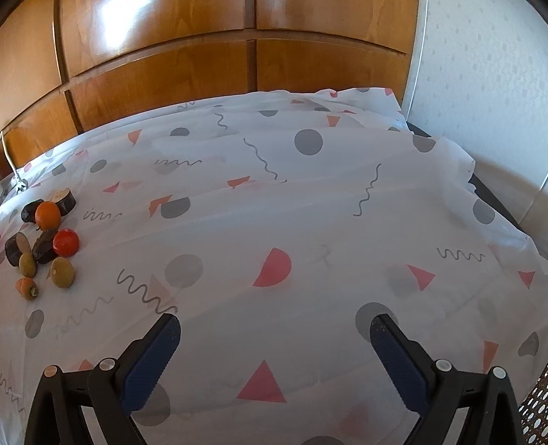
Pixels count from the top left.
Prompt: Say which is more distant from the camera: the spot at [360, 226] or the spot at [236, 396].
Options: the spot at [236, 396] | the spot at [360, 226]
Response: the spot at [360, 226]

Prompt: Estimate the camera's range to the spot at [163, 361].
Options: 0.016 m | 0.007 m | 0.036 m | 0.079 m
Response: 0.079 m

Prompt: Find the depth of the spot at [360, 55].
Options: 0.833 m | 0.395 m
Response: 0.395 m

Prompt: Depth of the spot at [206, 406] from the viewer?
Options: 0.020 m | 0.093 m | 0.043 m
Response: 0.093 m

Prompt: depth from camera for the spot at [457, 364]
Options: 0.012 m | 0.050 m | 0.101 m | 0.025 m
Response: 0.101 m

